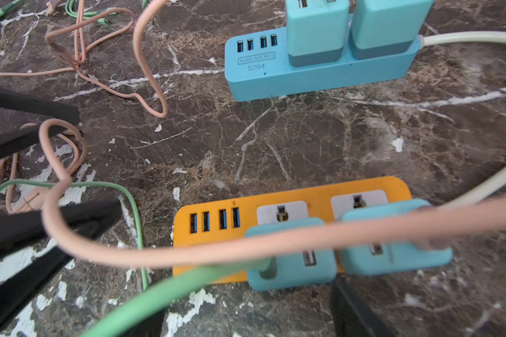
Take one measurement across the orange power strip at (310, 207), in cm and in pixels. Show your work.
Actual size ~ 15.8 cm
Endpoints: (173, 227), (410, 193)
Size in pixels = sqrt((410 - 173)**2 + (227 - 193)**2) = 239 px
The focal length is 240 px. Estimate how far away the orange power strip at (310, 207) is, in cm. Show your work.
Depth = focal length * actual size / size in pixels = 240 * 15.8 / 239 = 15.9 cm
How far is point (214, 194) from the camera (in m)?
0.205
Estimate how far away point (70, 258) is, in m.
0.120
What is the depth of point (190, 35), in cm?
28.3
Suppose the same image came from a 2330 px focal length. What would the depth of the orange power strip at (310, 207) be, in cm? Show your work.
Depth = focal length * actual size / size in pixels = 2330 * 15.8 / 239 = 154.0 cm
